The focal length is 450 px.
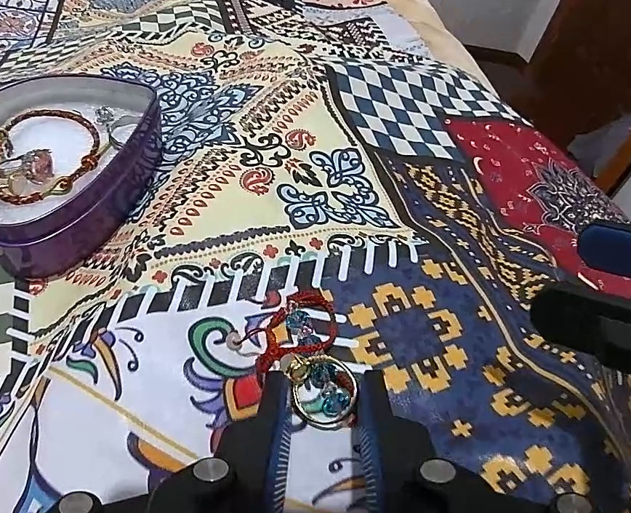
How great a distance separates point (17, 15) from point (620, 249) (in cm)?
55.5

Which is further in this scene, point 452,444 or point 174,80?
point 174,80

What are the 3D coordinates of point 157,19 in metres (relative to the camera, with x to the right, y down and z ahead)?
(-0.129, -0.193, 0.310)

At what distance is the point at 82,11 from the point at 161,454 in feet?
1.67

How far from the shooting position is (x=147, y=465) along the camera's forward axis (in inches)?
4.05

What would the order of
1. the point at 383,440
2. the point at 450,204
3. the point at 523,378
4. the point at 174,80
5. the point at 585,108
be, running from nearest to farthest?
the point at 383,440
the point at 523,378
the point at 450,204
the point at 174,80
the point at 585,108

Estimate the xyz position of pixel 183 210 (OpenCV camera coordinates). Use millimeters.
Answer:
(-49, -17, 162)

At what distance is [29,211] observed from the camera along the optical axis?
0.15 meters

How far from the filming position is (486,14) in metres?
1.73

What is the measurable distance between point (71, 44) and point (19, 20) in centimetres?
11.6

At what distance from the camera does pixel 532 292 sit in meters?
0.18

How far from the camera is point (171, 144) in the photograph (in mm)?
216

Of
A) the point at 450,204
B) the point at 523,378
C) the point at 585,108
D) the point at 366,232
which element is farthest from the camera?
the point at 585,108

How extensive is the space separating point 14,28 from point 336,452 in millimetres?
500

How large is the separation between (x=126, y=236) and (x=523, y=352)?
6.35 inches

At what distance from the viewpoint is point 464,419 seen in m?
0.13

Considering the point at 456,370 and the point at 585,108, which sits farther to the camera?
the point at 585,108

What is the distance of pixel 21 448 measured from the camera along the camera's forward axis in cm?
10.4

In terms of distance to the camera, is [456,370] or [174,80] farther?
[174,80]

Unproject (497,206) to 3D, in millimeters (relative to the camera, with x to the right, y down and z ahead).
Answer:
(114, -32, 264)

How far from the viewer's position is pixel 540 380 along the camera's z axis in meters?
0.14

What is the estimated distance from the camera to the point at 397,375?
0.14m

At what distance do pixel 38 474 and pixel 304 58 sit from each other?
0.26 meters
